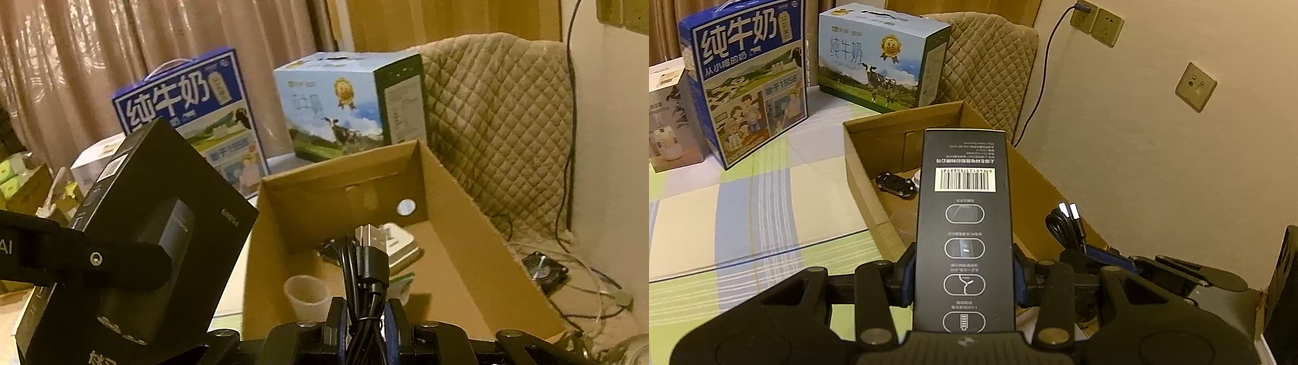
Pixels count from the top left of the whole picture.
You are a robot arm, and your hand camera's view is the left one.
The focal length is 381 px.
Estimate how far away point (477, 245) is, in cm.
35.2
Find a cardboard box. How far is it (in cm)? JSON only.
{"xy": [472, 252], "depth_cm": 37.6}
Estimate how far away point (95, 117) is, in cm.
145.9
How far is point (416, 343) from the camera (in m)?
0.096
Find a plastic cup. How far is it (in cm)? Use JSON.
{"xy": [306, 297], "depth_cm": 39.0}
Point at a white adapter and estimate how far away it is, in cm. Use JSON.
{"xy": [402, 241], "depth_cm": 47.1}
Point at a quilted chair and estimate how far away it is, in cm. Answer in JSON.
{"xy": [497, 141], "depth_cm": 80.3}
